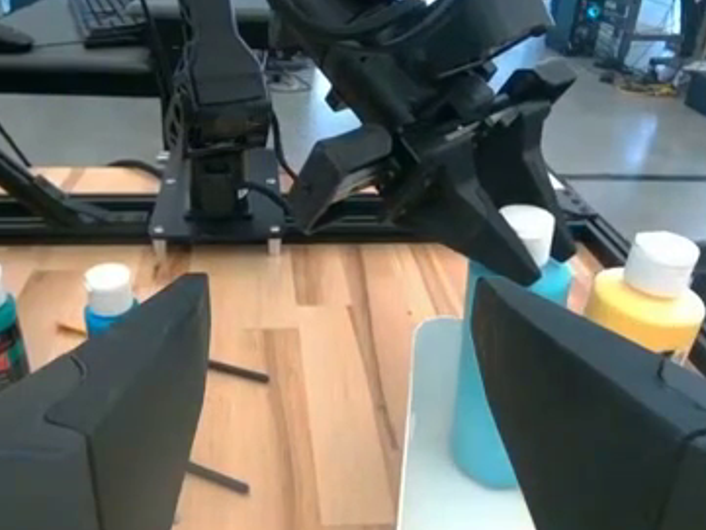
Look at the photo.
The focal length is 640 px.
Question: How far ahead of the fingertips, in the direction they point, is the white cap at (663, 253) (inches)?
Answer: Depth-wise, along the approach, the white cap at (663, 253) lies in front of the fingers by 6.8 in.

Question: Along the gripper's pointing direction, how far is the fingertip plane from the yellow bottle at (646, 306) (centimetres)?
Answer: The approach-axis offset between the TCP and the yellow bottle at (646, 306) is 16.6 cm.

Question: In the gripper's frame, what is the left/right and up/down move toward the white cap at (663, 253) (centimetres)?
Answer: The sideways and vertical offset from the gripper's axis to the white cap at (663, 253) is 16.1 cm to the right and 5.9 cm down.

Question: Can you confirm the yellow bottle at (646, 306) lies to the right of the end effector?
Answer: yep

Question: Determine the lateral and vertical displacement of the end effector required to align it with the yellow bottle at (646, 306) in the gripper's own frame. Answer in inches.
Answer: The in-plane displacement from the gripper axis to the yellow bottle at (646, 306) amounts to 6.1 in to the right and 3.3 in down.

